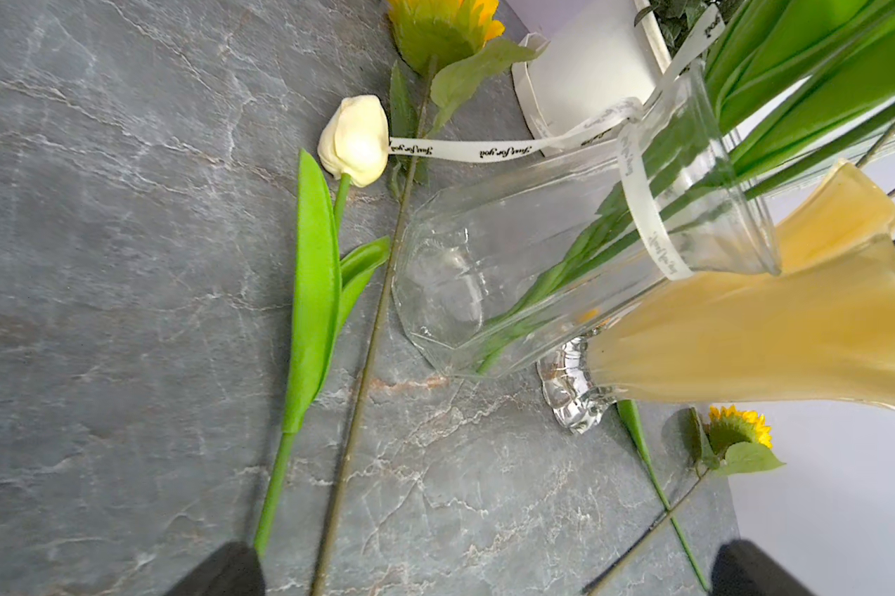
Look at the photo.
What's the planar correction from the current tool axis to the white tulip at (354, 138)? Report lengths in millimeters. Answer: left by 63 millimeters, up by 46 millimeters
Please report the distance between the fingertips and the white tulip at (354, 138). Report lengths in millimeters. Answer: 205 millimeters
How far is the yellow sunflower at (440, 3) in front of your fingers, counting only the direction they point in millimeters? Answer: 296 millimeters
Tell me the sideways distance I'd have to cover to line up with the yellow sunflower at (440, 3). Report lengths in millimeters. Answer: left by 24 millimeters
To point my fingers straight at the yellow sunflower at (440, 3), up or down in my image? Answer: up
